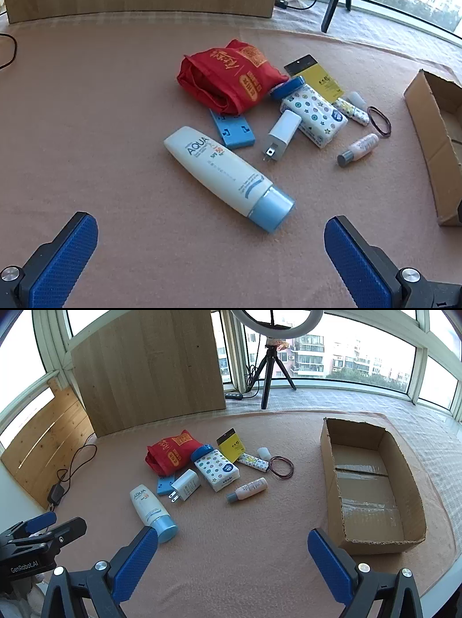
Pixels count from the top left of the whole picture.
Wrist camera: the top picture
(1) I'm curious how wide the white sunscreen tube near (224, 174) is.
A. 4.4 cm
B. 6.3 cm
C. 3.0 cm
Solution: A
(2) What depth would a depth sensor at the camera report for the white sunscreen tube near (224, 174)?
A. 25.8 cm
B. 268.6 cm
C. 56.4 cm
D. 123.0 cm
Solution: A
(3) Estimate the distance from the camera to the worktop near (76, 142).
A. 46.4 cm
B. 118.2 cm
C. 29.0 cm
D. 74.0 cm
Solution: C
